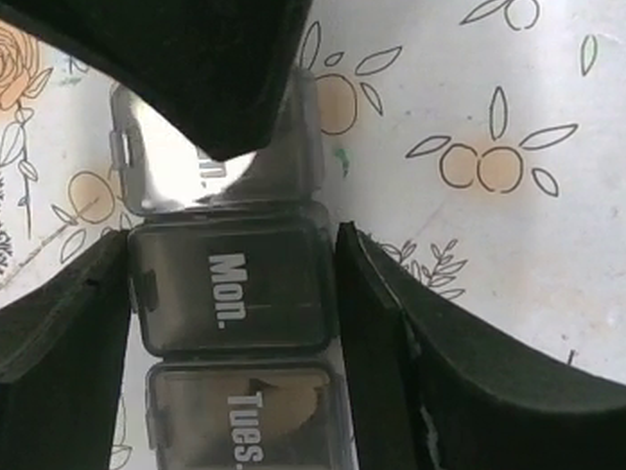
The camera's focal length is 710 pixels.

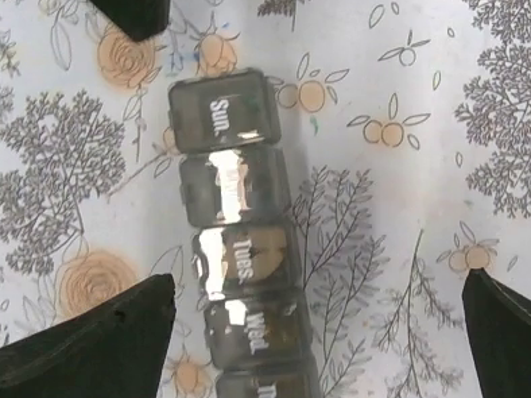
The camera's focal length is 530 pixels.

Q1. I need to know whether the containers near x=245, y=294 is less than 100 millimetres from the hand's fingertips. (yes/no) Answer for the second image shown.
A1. Yes

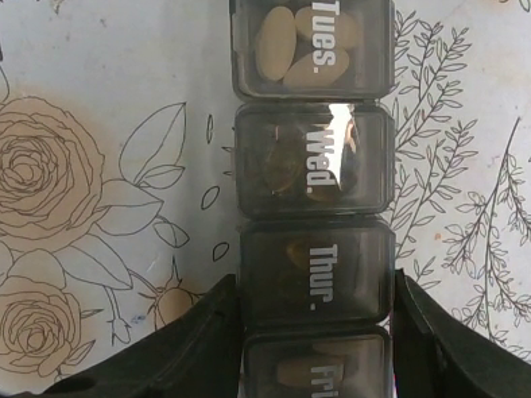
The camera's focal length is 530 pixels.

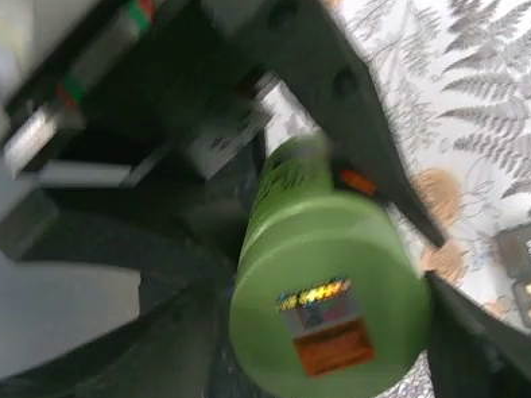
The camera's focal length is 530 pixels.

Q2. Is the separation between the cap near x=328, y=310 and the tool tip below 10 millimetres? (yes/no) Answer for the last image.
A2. No

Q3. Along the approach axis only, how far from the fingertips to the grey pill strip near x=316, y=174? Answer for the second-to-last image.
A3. 9 millimetres

